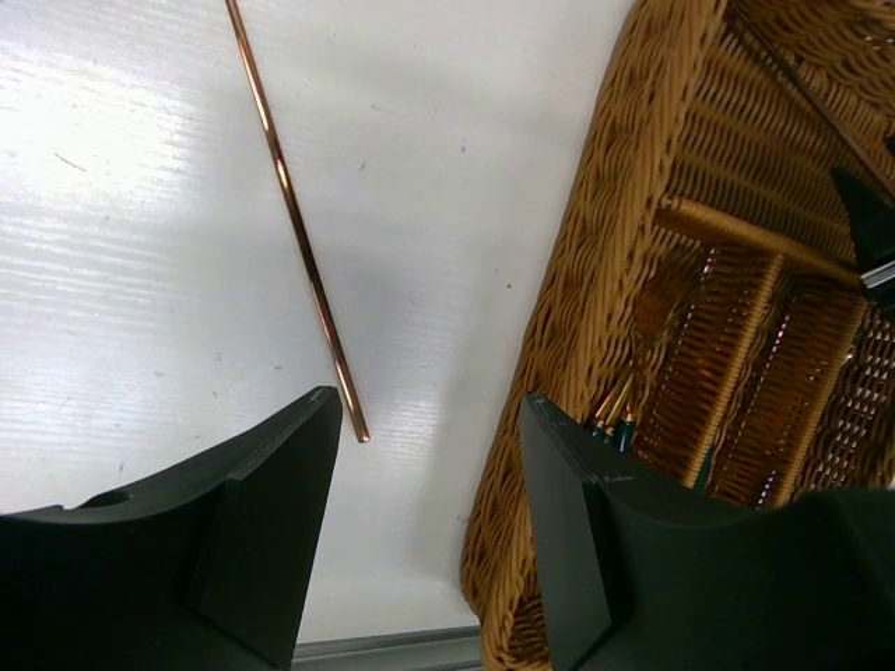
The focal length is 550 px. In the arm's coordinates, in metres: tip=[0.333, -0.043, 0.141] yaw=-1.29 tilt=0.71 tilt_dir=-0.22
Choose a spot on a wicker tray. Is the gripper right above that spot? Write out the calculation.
Wicker tray: pixel (586, 280)
Where the gripper would land: (334, 306)
Offset right in the picture ≈ 0.111 m
Offset up in the picture ≈ 0.014 m
Picture right, in the arm's axes = (cos(yaw), sin(yaw)) = (cos(-1.29), sin(-1.29)) = (0.277, -0.961)
Picture up, in the arm's axes = (-sin(yaw), cos(yaw)) = (0.961, 0.277)
Move = offset right · picture right + offset up · picture up = 0.111 · (0.277, -0.961) + 0.014 · (0.961, 0.277) = (0.044, -0.103) m
Target = tip + move = (0.333, -0.043) + (0.044, -0.103) = (0.377, -0.146) m
Distance to move = √(0.044² + (-0.103)²) = 0.112 m
Lined up (within 0.02 m)? 0.112 ≥ 0.02, so no
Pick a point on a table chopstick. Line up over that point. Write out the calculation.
Table chopstick: pixel (309, 263)
Where the gripper would land: (334, 306)
Offset right in the picture ≈ -0.011 m
Offset up in the picture ≈ 0.022 m
Picture right, in the arm's axes = (cos(yaw), sin(yaw)) = (cos(-1.29), sin(-1.29)) = (0.277, -0.961)
Picture up, in the arm's axes = (-sin(yaw), cos(yaw)) = (0.961, 0.277)
Move = offset right · picture right + offset up · picture up = -0.011 · (0.277, -0.961) + 0.022 · (0.961, 0.277) = (0.018, 0.017) m
Target = tip + move = (0.333, -0.043) + (0.018, 0.017) = (0.351, -0.026) m
Distance to move = √(0.018² + 0.017²) = 0.025 m
Already lined up (within 0.02 m)? 0.025 ≥ 0.02, so no
